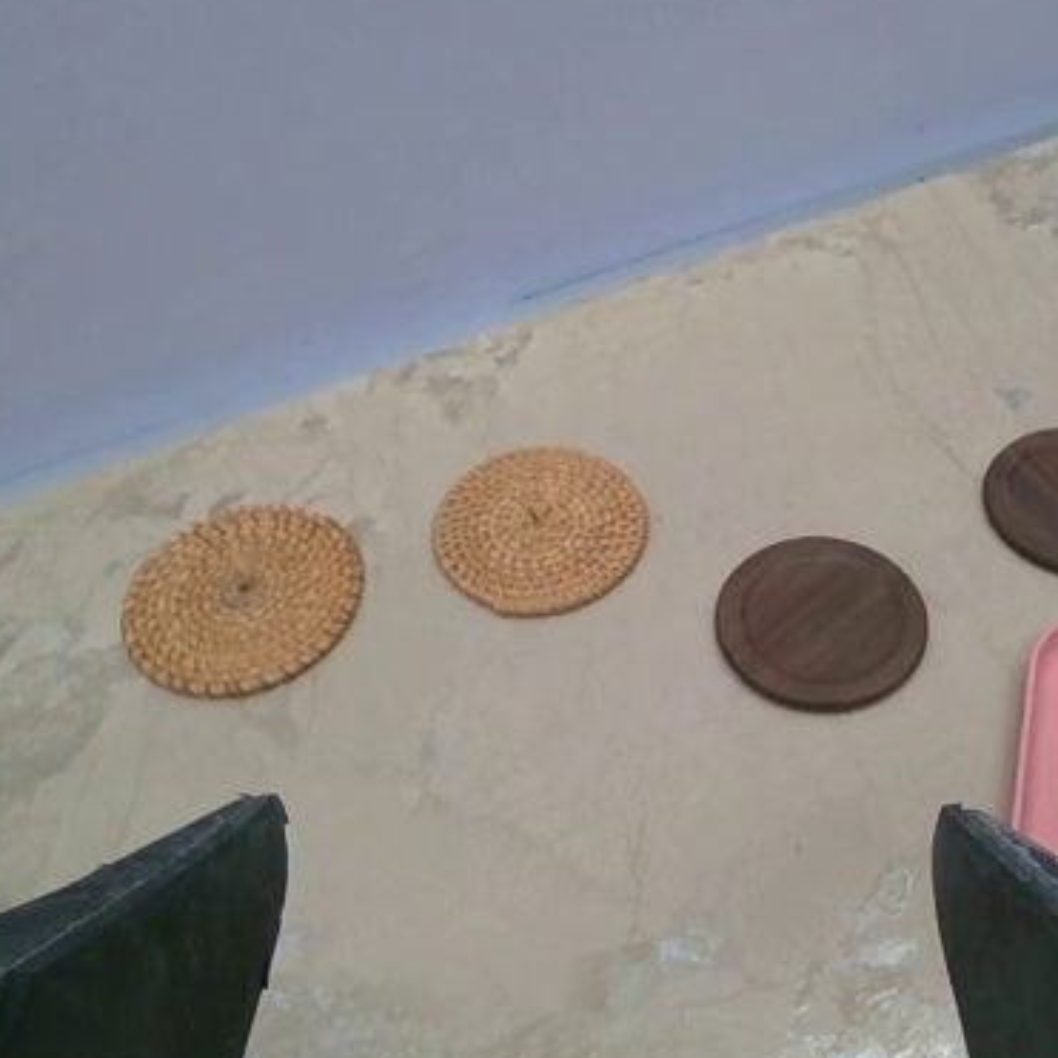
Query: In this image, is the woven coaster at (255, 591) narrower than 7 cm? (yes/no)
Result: no
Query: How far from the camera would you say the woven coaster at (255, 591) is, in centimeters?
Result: 49.9 cm or so.
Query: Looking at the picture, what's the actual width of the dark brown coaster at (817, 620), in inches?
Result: Probably around 3.5 in.
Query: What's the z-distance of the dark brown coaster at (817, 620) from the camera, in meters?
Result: I'd estimate 0.475 m.
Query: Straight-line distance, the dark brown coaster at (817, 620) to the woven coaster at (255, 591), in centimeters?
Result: About 25.1 cm.
